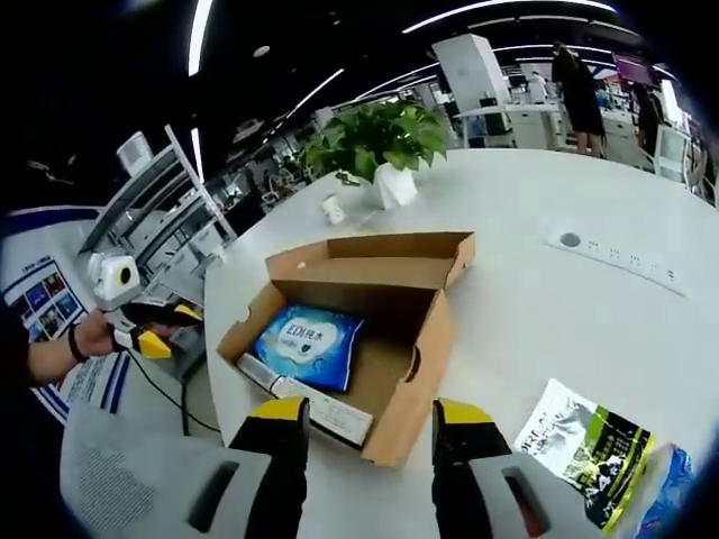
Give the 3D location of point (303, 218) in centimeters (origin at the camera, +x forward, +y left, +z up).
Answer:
(93.4, 27.4, 29.4)

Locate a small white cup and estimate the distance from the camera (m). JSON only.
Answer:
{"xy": [331, 209], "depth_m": 0.677}

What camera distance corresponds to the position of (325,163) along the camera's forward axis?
531 mm

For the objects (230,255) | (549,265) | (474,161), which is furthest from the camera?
(230,255)

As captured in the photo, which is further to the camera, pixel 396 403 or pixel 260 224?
pixel 260 224

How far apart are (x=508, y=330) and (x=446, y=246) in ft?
0.504

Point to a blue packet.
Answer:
[662,494]

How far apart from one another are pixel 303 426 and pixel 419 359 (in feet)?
0.392

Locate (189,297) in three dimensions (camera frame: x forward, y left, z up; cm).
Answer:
(76.3, 73.3, -3.3)

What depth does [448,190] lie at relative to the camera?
1.904 feet

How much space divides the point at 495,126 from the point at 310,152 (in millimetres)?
4415

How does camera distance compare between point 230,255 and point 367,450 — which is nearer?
point 367,450

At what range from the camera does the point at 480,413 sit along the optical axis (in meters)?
0.082

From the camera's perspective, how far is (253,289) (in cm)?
62.0

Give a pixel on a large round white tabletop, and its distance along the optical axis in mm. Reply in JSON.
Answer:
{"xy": [528, 281], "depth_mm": 272}

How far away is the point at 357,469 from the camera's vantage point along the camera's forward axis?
0.629 feet

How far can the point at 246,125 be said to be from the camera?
4.054 meters

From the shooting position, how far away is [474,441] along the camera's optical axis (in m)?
0.065

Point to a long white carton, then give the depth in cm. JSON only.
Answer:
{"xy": [320, 407], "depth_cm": 19.5}

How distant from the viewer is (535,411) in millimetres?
161

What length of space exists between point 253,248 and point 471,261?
0.936 meters
